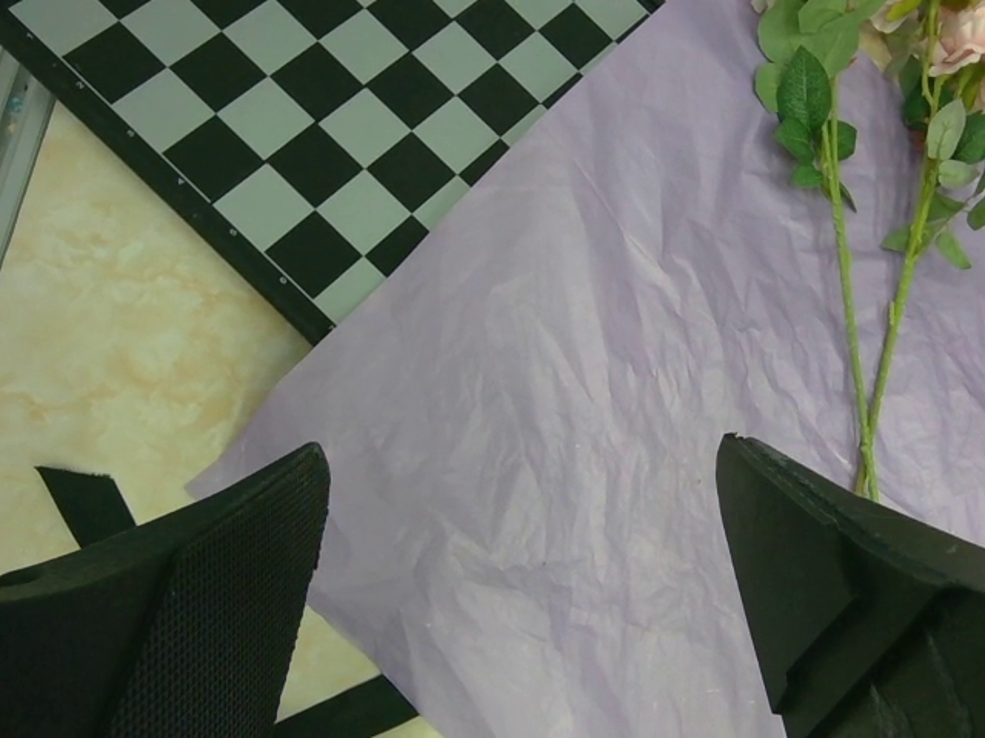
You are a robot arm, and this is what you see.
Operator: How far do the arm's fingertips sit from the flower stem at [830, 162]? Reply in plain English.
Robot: The fingertips are 381 mm from the flower stem at [830, 162].
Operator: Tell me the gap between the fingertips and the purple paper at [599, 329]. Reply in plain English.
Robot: My estimate: 225 mm.
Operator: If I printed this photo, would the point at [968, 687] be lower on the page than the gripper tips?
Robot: Yes.
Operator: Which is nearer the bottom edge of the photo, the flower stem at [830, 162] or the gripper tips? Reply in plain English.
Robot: The gripper tips are closer to the bottom edge than the flower stem at [830, 162].
